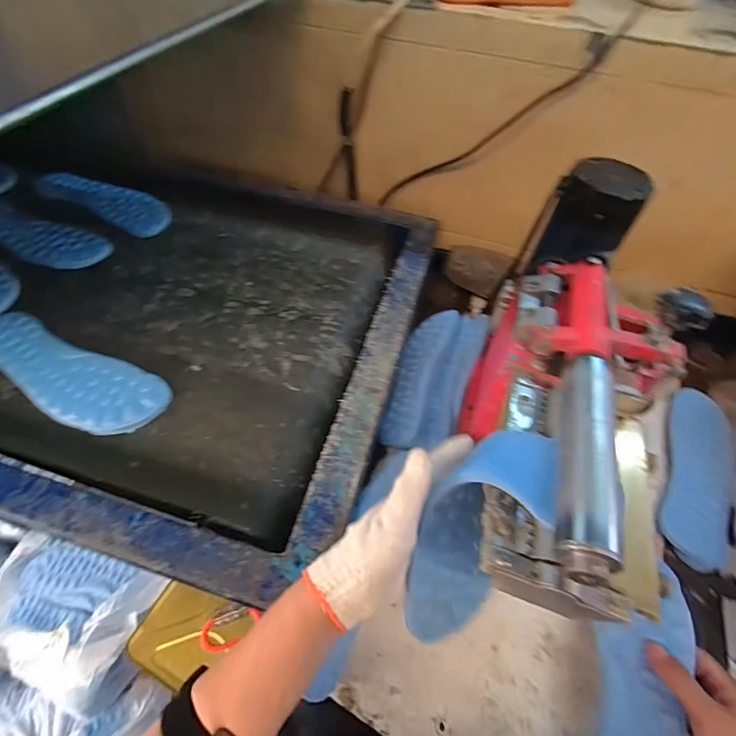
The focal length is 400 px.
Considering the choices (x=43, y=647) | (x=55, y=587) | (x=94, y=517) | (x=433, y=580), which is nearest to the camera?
(x=433, y=580)

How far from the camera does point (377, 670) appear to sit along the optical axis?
0.419 m

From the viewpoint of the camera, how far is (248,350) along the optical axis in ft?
1.665

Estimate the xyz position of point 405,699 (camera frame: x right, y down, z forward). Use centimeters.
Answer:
(3.7, 32.2, 40.8)

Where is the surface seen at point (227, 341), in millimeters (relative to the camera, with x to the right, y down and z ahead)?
(-178, -35, 514)

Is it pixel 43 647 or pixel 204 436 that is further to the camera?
pixel 43 647

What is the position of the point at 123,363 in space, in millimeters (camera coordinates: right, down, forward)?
(-292, -7, 486)

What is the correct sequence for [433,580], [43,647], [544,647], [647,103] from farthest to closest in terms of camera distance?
[43,647]
[647,103]
[544,647]
[433,580]

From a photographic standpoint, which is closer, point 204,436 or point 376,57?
point 204,436

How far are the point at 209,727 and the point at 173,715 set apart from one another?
30 mm

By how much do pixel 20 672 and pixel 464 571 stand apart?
28.92 inches

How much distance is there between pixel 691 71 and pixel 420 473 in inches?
22.06

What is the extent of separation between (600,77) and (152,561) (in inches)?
28.59

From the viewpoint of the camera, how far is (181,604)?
66.3 centimetres

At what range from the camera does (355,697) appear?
15.96 inches

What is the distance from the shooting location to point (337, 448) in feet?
1.406

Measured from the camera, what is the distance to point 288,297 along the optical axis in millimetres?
563

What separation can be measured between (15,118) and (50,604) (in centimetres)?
80.1

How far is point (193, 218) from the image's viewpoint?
0.650 meters

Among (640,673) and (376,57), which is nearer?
(640,673)

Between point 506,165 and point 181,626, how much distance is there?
2.897 feet

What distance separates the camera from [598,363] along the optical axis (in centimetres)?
33.0

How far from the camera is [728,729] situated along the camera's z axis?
0.317 meters
